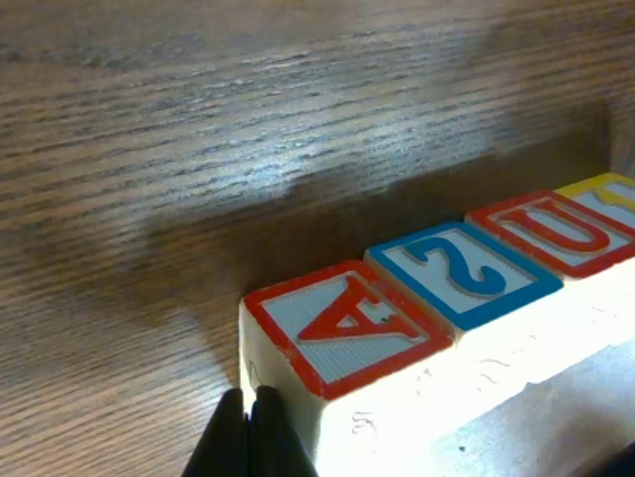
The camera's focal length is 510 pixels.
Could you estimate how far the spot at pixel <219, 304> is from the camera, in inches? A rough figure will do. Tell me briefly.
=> Estimated at 4 in.
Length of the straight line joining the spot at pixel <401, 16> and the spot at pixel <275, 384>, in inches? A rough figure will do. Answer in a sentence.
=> It comes to 3 in.
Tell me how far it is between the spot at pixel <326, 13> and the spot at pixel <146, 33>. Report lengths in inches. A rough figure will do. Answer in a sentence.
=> It comes to 1 in.
